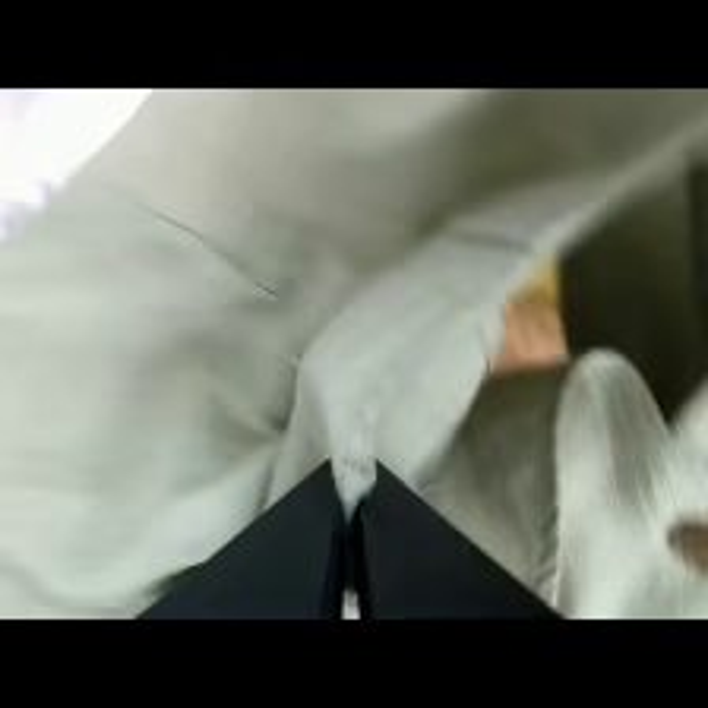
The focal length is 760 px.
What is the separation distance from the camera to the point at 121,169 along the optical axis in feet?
0.862

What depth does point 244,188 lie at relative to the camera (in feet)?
0.883

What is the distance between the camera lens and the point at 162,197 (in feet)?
0.875

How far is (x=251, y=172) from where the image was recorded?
0.880ft

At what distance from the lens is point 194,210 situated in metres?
0.269
